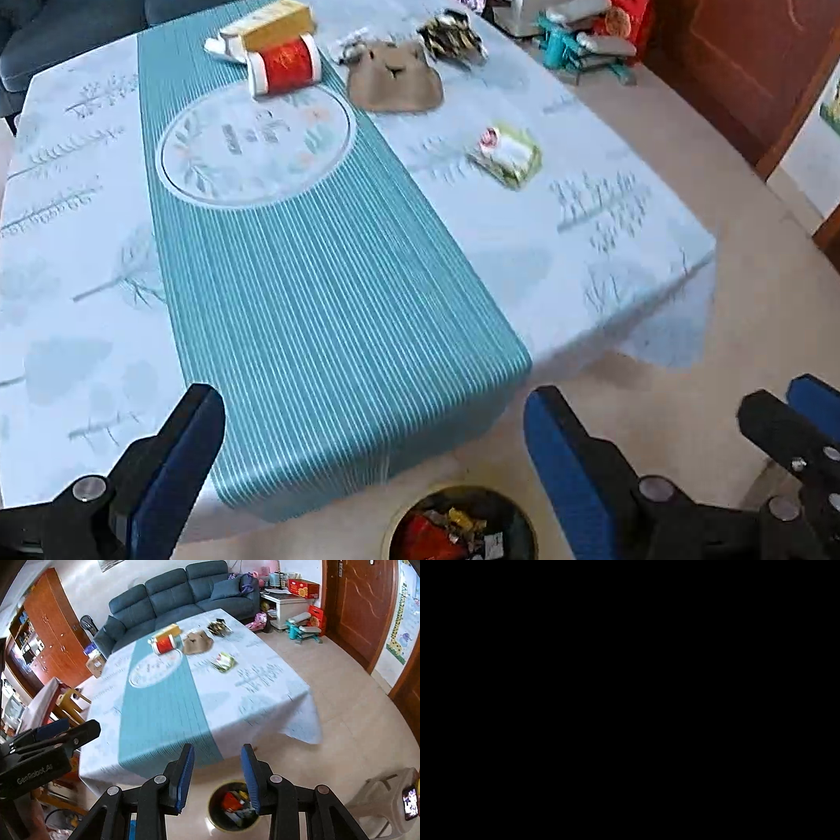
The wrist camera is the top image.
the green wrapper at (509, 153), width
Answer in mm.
Close to 63 mm.
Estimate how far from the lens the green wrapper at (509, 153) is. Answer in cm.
I'd estimate 43.2 cm.
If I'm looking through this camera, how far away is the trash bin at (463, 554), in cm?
Close to 71.6 cm.
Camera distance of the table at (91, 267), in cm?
About 36.7 cm.
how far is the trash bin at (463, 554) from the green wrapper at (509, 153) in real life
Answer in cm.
~67.4 cm
